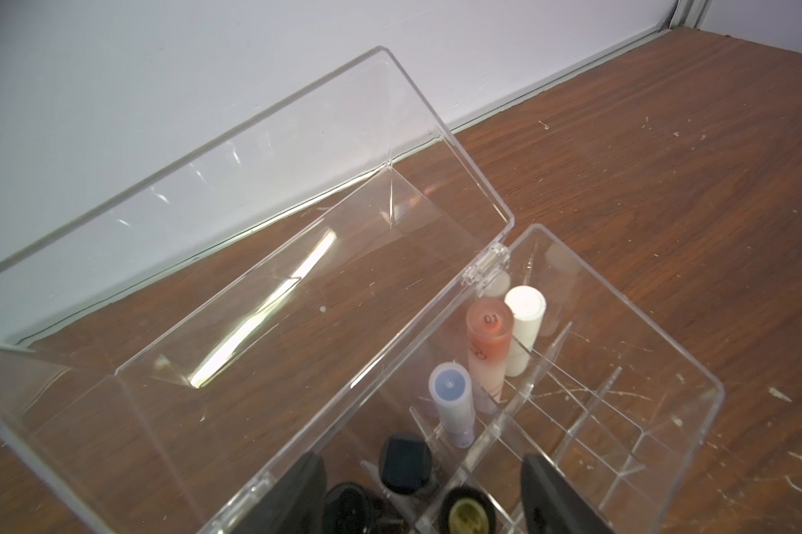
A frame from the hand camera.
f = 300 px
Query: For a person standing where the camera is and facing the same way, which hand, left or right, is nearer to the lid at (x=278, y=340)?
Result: Left
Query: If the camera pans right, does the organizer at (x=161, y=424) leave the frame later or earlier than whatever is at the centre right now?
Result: Earlier
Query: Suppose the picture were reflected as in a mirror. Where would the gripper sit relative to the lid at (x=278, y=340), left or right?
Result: Left
